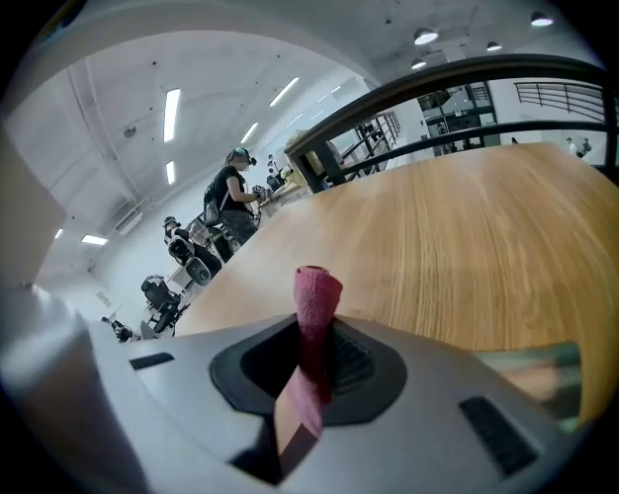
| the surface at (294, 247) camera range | 0.377 m |
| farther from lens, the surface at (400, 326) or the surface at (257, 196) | The surface at (257, 196) |
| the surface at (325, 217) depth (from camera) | 0.410 m |
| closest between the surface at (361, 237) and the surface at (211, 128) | The surface at (361, 237) |
